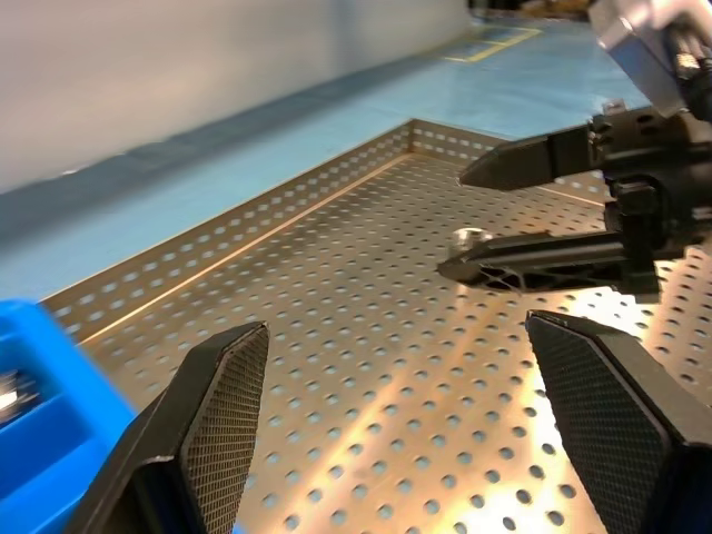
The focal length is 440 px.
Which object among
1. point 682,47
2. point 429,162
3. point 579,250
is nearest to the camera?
point 682,47

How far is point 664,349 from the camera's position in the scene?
0.869ft

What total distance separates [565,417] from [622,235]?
0.12 meters

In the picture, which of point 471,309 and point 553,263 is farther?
point 471,309

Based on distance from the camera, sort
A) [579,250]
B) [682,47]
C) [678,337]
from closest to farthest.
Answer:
1. [682,47]
2. [579,250]
3. [678,337]

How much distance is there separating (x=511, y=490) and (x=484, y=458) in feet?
0.06

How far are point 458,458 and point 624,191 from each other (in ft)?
0.47

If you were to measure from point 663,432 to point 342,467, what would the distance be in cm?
17.4

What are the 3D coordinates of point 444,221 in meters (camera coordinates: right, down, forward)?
(0.073, -0.041, 0.377)

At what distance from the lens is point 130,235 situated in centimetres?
38.9

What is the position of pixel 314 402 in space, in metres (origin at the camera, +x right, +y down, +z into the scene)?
(-0.025, 0.073, 0.240)

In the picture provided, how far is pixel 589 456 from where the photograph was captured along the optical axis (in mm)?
80

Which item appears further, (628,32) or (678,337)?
(678,337)

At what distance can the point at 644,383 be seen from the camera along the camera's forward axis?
6.8 centimetres

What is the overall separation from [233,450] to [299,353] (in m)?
0.19

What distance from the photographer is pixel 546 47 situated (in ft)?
3.06

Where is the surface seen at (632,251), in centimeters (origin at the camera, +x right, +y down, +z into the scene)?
(11.4, -0.8, 18.2)

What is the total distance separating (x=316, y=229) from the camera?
0.37 m

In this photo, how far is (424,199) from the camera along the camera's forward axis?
0.41 metres

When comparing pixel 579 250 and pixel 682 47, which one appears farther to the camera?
pixel 579 250

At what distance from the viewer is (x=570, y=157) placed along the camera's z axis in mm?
239

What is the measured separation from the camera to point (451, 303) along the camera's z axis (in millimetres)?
297
